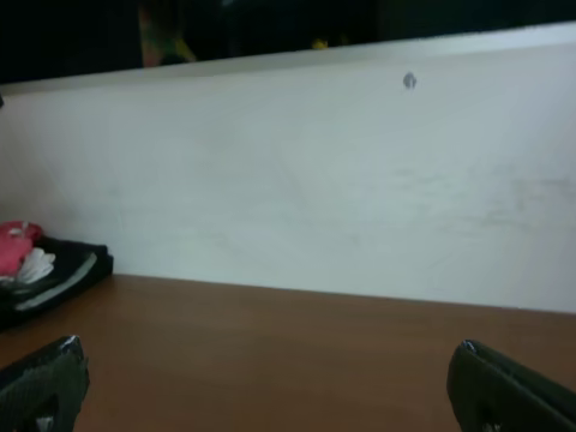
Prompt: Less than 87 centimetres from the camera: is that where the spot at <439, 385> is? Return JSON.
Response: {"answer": true}

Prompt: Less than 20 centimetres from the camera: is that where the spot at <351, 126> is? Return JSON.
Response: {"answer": false}

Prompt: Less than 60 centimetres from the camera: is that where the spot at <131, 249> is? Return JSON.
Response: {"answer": false}

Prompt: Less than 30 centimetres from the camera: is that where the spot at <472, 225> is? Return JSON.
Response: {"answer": false}

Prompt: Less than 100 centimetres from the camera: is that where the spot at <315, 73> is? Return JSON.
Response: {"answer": true}

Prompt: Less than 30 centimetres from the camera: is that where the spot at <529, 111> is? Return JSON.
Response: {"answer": false}

